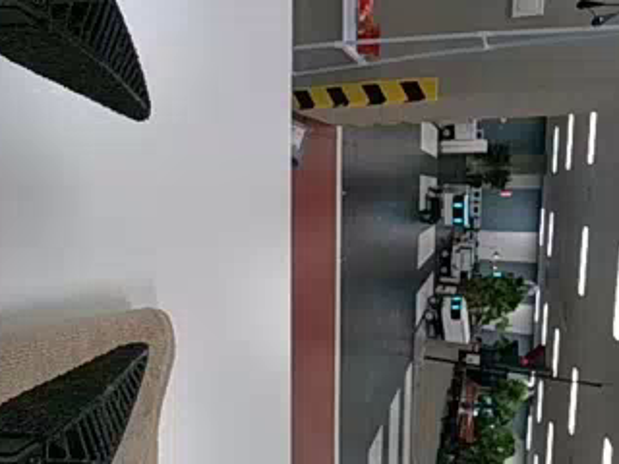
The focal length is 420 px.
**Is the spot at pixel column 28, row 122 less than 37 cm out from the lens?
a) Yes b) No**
a

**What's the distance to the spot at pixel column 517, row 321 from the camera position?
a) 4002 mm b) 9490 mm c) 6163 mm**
b

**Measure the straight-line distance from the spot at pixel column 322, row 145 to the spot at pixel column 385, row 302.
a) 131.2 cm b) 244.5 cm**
b

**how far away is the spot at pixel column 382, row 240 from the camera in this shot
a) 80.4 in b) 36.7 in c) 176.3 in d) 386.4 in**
c

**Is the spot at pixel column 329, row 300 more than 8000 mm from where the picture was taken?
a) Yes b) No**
b

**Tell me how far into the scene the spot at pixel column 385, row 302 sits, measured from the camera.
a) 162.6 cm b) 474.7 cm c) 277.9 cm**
b

